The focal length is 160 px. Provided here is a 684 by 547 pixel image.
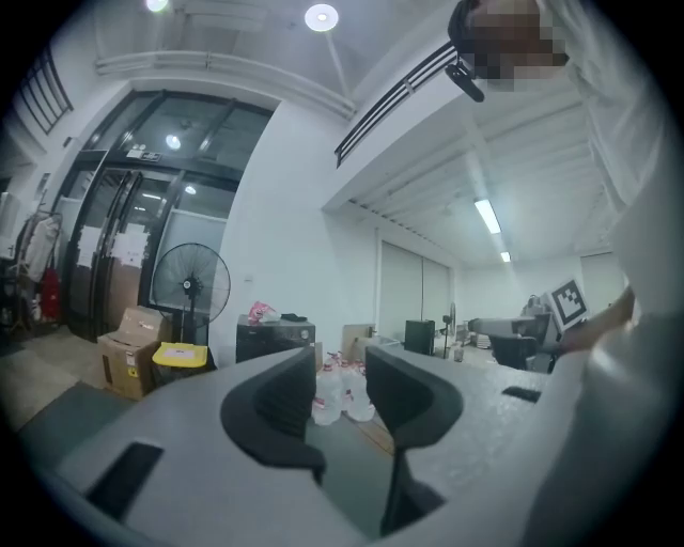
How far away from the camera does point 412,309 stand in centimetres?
366.0

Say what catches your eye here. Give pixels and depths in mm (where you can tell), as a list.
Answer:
- standing fan (190, 287)
- dark cabinet (277, 340): 1074 mm

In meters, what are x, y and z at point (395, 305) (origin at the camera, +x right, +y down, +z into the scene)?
(1.184, 0.742, 3.327)

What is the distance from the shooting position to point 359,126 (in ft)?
6.505

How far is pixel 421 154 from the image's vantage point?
1.441 meters

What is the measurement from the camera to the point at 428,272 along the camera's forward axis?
4.244m

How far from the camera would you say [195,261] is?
1235mm

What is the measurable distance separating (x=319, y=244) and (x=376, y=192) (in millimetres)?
1165

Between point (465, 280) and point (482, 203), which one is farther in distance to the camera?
point (465, 280)

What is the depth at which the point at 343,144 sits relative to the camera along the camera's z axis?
237.8cm

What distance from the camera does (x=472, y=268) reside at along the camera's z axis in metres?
4.995

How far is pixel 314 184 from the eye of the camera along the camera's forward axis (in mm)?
2296

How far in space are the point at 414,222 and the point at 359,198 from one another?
1.326m

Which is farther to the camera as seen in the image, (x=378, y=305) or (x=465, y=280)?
(x=465, y=280)

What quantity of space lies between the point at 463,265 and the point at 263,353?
682.6 cm

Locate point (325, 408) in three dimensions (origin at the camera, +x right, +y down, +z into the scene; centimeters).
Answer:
(-13.1, 115.3, 109.4)

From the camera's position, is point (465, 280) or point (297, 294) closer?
point (297, 294)

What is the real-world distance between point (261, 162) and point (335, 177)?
1068 mm
